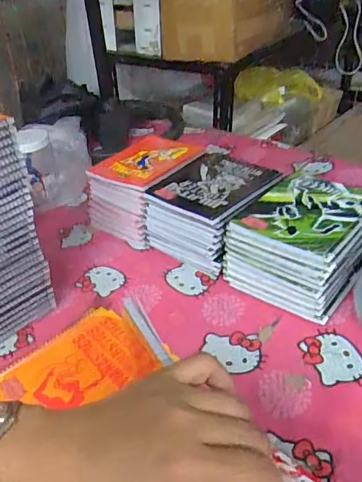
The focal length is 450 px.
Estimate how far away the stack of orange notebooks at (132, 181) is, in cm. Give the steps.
Opposite edges: (161, 137), (104, 231)
Physical size ≈ 22.4 cm
Apparent size = √((161 − 104)² + (231 − 137)²) = 110 px
Distance from the camera = focal length × physical size ÷ apparent size = 450 × 22.4 ÷ 110 = 91.6 cm
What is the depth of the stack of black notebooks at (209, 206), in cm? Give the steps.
Opposite edges: (231, 156), (168, 254)
Physical size ≈ 20.8 cm
Apparent size = √((231 − 168)² + (254 − 156)²) = 117 px
Distance from the camera = focal length × physical size ÷ apparent size = 450 × 20.8 ÷ 117 = 80.0 cm
